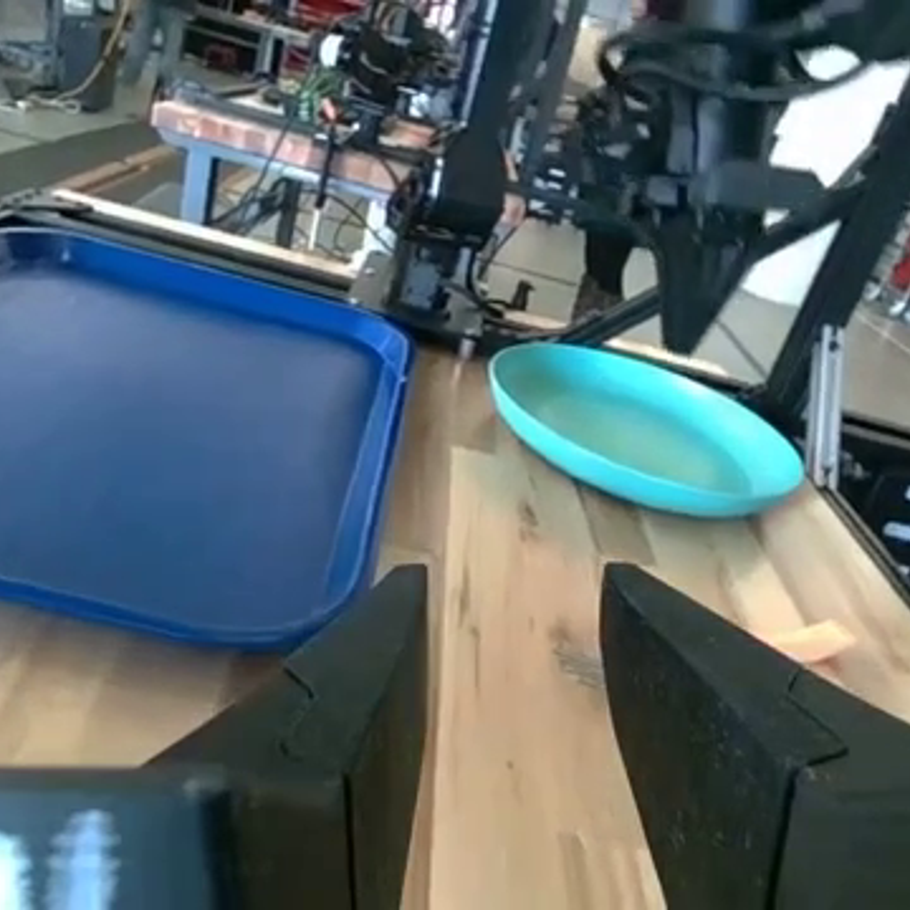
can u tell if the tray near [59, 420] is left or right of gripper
left

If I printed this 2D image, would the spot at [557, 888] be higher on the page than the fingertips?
no

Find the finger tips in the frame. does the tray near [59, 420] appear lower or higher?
higher

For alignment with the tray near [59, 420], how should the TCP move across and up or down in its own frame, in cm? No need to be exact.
24 centimetres to the left; 8 centimetres down

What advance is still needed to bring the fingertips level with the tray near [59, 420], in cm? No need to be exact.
35 centimetres

